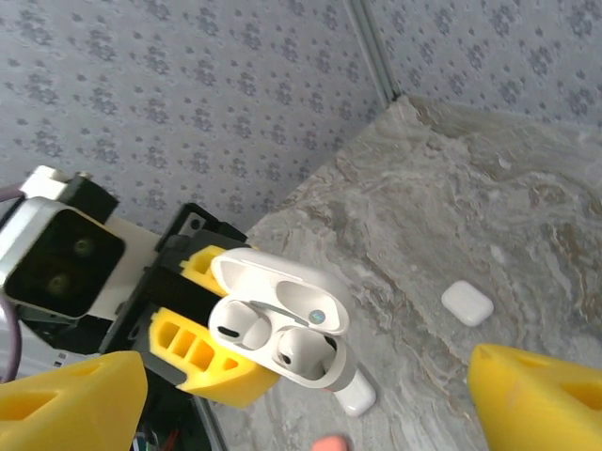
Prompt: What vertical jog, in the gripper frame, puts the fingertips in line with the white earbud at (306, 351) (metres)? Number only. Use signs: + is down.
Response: 0.021

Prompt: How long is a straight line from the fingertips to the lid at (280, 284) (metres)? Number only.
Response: 0.040

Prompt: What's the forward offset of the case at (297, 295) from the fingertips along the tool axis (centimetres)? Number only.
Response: 3.8

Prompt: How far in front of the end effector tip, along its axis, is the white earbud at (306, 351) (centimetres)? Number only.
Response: 2.6

